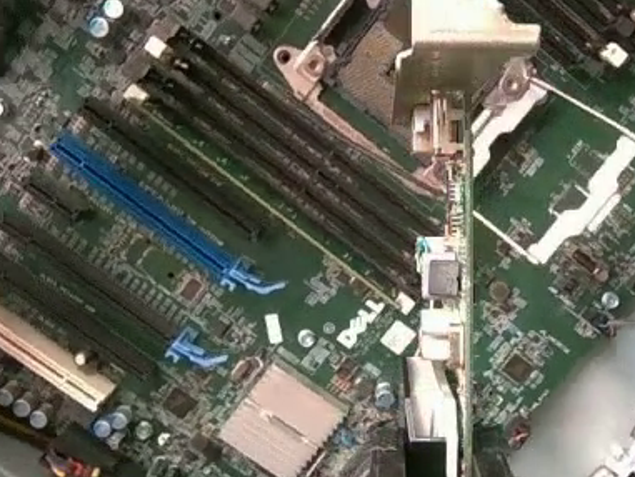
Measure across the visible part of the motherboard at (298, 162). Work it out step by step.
Actual size: about 28.8 cm
Endpoints: (24, 9), (610, 337)
Size in pixels = sqrt((610 - 24)^2 + (337 - 9)^2) = 672 px
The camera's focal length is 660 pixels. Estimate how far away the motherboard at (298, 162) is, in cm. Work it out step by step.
Depth = focal length * actual size / size in pixels = 660 * 28.8 / 672 = 28.3 cm
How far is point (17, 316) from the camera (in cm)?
29.1
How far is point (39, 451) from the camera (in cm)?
29.9
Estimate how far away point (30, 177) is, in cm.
27.4
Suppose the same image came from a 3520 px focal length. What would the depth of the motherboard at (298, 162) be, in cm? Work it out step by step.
Depth = focal length * actual size / size in pixels = 3520 * 28.8 / 672 = 150.9 cm
